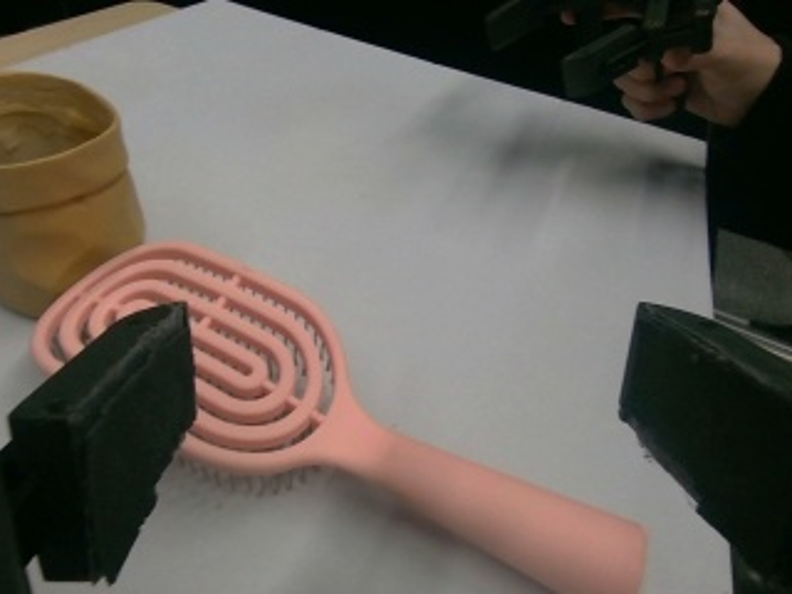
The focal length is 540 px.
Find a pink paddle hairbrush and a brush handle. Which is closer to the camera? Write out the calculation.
Pink paddle hairbrush: pixel (283, 421), depth ≈ 18.0 cm
Brush handle: pixel (568, 543), depth ≈ 15.7 cm
Compare the depths: 15.7 < 18.0
Answer: brush handle
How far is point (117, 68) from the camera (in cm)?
42.3
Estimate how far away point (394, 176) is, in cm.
35.7
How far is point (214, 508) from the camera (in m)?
0.18
